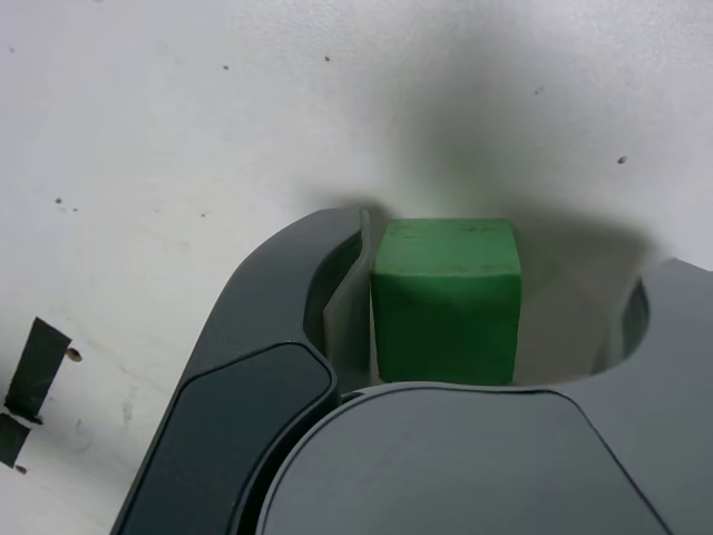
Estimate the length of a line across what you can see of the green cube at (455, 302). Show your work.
Actual size ≈ 3.8 cm
Edge pixels: (372, 302), (520, 302)
Apparent size = 520 - 372 = 148 px
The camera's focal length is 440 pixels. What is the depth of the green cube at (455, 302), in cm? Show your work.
Distance = focal length * actual size / apparent size = 440 * 3.8 / 148 = 11.3 cm
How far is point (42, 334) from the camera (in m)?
0.216
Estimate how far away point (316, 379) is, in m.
0.069
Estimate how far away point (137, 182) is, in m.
0.162
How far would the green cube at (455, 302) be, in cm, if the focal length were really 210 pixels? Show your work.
Distance = focal length * actual size / apparent size = 210 * 3.8 / 148 = 5.4 cm
